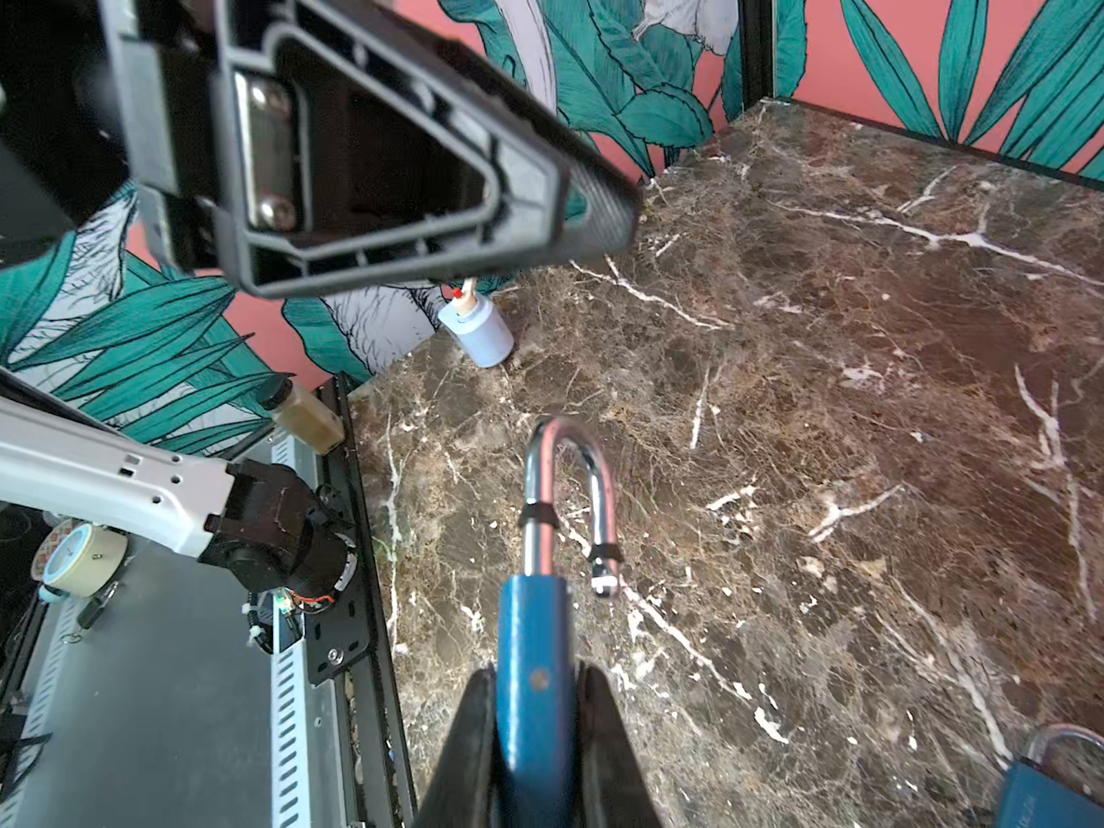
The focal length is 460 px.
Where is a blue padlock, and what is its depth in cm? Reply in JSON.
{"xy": [535, 630], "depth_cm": 7.6}
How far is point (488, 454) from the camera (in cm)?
50.0
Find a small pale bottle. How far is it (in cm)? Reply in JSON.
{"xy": [482, 334], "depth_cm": 53.1}
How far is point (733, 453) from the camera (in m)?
0.390
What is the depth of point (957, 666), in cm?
26.8
